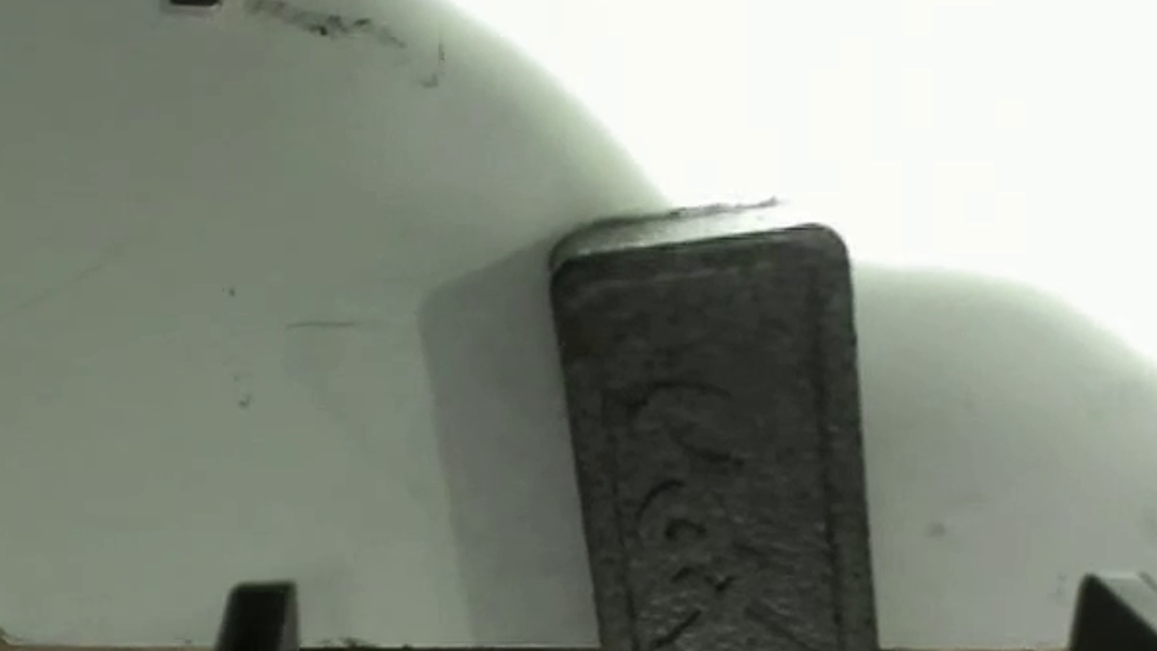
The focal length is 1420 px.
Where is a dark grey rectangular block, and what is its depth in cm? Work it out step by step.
Location: (719, 543)
Opposite edges: (590, 558), (867, 537)
Apparent size = sqrt((867 - 590)^2 + (558 - 537)^2) = 278 px
Real size: about 4.9 cm
Depth = focal length * real size / apparent size = 1420 * 4.9 / 278 = 25.0 cm
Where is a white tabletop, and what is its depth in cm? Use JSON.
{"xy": [207, 367], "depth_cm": 29.1}
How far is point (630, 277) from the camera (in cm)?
24.4
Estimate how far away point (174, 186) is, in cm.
28.1
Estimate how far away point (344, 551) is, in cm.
29.6
